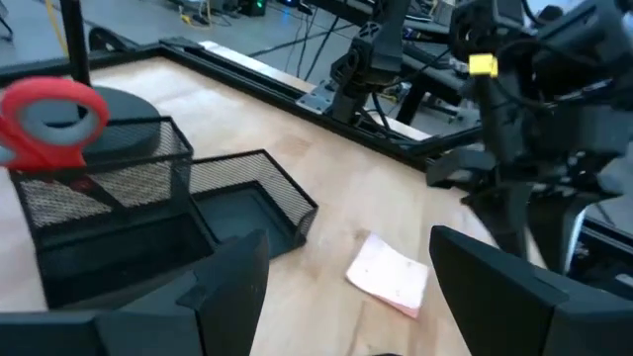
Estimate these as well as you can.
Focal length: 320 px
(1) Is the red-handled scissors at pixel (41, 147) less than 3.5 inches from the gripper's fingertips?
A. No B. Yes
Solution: A
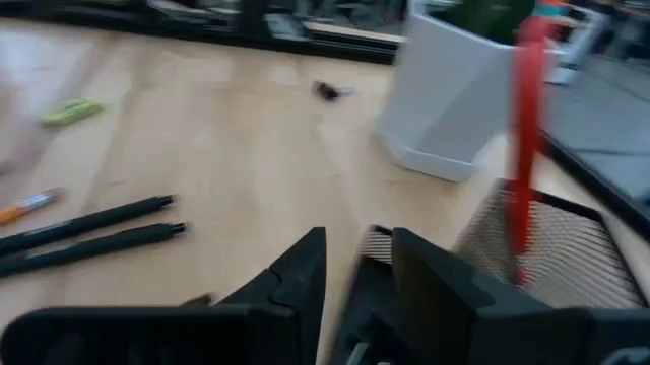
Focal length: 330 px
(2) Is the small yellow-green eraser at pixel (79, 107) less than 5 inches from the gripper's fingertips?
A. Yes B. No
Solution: B
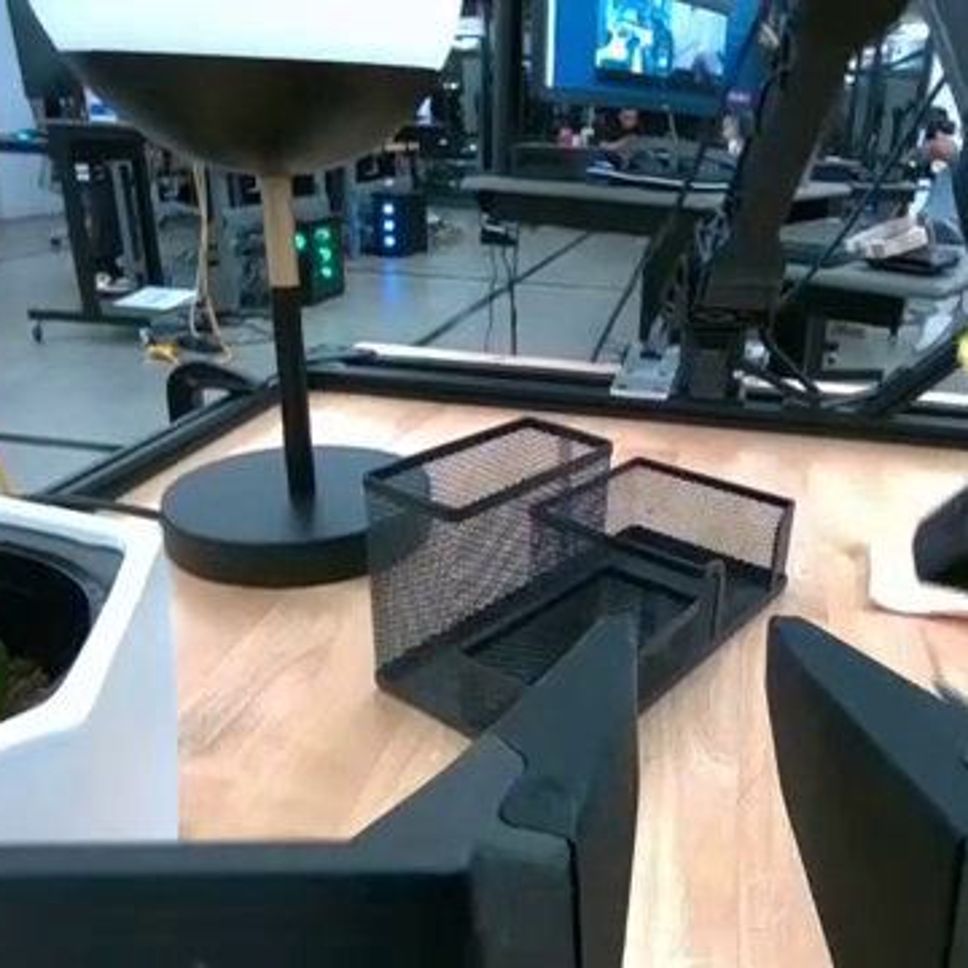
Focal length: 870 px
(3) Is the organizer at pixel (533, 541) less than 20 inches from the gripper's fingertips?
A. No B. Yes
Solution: B
